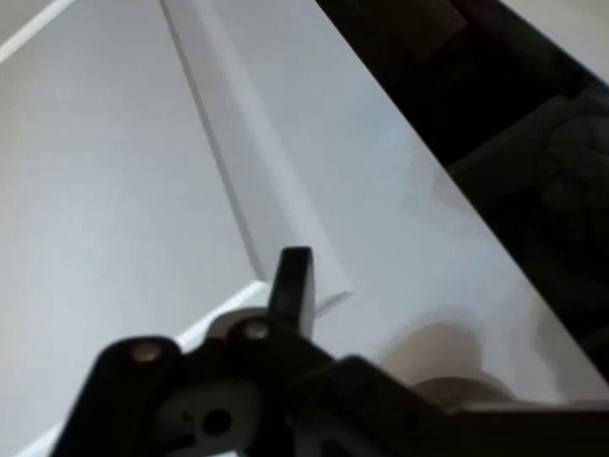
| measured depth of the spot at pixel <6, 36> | 30.6 in |
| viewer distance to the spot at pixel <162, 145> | 17.6 in |
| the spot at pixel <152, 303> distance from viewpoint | 14.0 in |
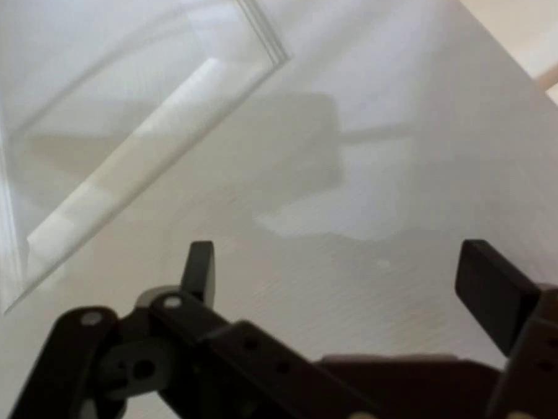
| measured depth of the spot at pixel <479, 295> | 5.9 in |
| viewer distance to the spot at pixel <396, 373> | 3.7 in |
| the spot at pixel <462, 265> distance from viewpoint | 6.4 in |
